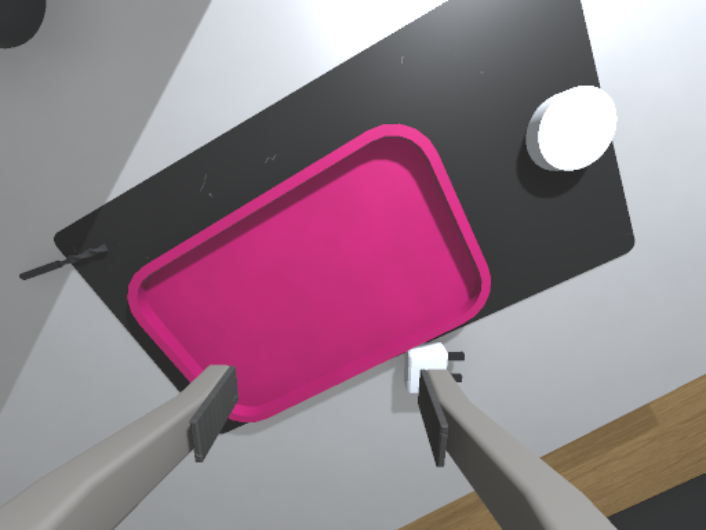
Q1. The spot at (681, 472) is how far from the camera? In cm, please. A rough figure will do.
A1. about 120 cm

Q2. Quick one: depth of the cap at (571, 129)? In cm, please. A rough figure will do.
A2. about 19 cm

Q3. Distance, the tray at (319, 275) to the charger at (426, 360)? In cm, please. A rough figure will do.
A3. about 11 cm

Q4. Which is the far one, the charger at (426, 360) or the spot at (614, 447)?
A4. the spot at (614, 447)

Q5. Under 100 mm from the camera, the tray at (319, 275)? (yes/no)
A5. no

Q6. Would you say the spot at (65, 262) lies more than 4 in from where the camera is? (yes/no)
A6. yes

